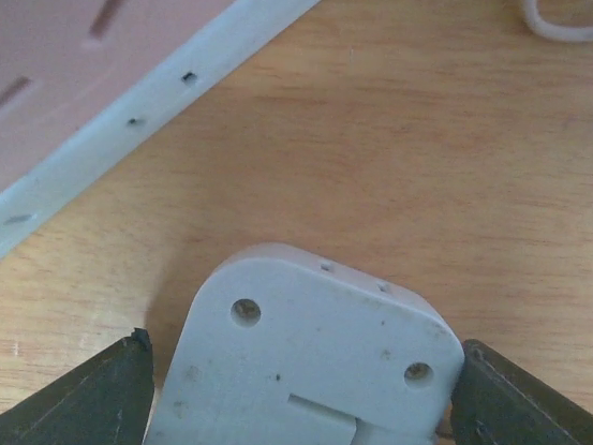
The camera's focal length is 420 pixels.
distance camera the plug @ x=313, y=379
Measure in mm. Digits only.
82
Let me know the depth of point x=235, y=18. Measure in mm. Digits only.
65
What distance separates point x=421, y=83 from the camera in mm? Digits only.
89
Tell me how far into the scene point x=453, y=426 sits, measured from the camera. Measure in mm. Digits only.
94
Give the depth of point x=456, y=158 relative to the camera. Measure in mm. Digits only.
92
